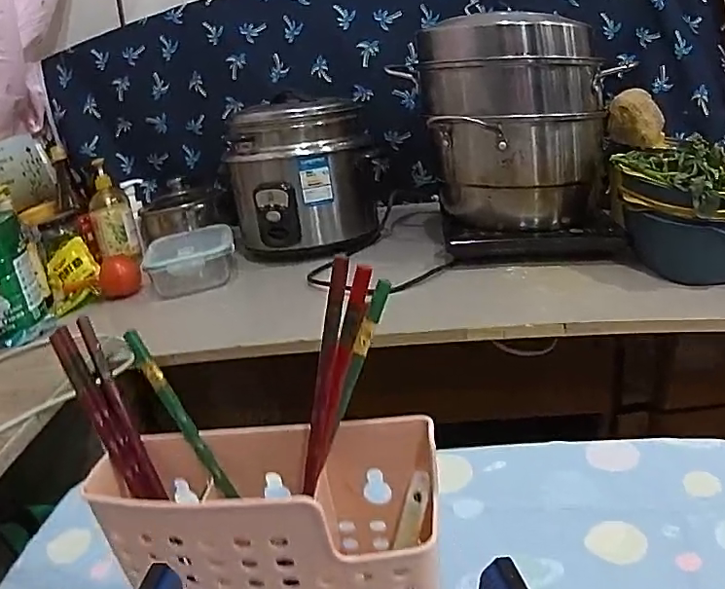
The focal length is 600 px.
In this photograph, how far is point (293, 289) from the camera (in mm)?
876

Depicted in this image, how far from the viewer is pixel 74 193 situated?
1.131m

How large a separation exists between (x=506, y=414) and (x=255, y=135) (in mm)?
582

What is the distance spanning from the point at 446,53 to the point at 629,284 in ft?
1.349

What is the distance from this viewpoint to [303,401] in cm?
86.8

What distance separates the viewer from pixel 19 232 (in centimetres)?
83.6

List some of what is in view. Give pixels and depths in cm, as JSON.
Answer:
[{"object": "small pale utensil", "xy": [414, 512], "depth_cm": 31.5}]

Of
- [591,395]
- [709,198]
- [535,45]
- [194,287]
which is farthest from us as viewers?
[194,287]

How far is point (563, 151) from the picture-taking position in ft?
2.706

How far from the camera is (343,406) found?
0.295 meters

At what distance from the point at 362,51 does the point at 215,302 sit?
599 millimetres

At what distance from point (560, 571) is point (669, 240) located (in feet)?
1.784

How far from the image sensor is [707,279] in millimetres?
742

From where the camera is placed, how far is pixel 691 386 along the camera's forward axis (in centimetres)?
80.2

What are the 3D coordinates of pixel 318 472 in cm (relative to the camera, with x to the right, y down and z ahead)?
(-2.2, 9.1, 29.9)

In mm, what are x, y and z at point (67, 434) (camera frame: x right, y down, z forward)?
(-404, 178, 740)

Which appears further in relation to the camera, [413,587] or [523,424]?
[523,424]

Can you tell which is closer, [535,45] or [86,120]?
[535,45]
